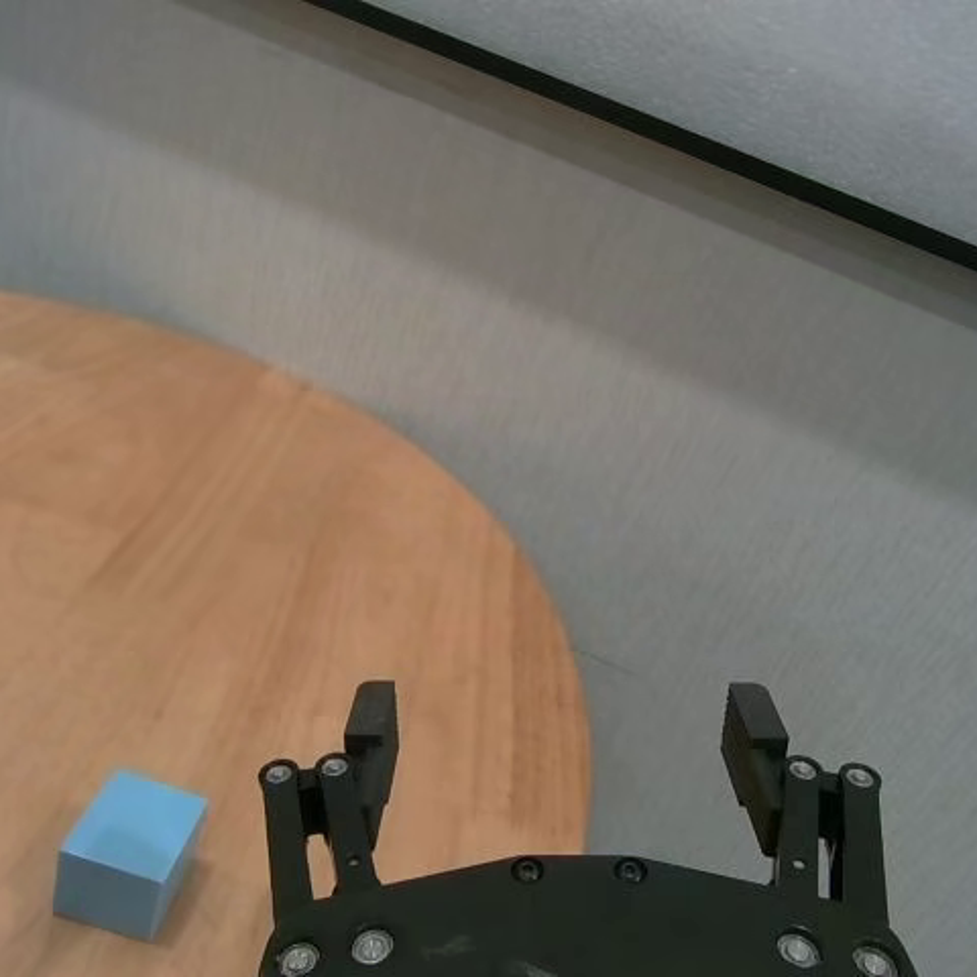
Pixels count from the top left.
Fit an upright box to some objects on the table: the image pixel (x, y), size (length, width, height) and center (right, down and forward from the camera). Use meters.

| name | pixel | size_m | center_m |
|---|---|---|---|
| blue cube | [121, 868] | [0.033, 0.028, 0.031] | [-0.105, 0.112, 0.240] |

